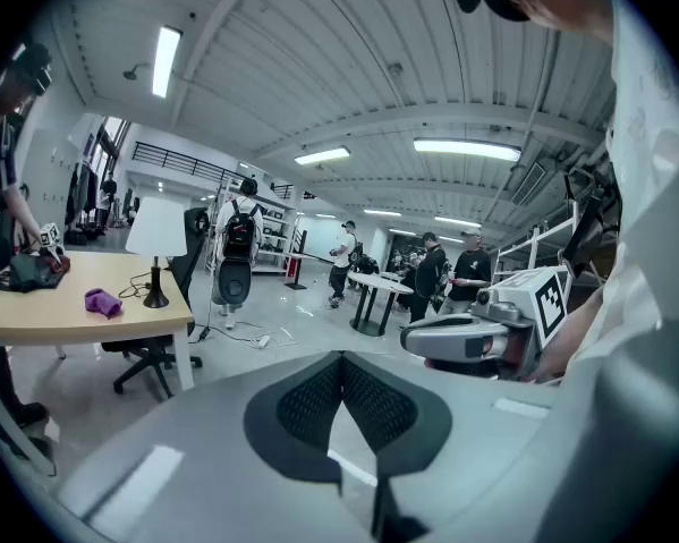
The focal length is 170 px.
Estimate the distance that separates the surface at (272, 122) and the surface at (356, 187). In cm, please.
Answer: 248.7 cm
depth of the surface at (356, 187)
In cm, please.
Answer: 410.4 cm
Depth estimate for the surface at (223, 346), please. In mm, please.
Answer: 1321 mm
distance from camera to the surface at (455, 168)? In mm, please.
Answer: 2301 mm
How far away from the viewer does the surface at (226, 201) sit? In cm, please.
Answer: 280.6 cm
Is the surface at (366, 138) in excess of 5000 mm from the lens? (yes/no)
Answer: no
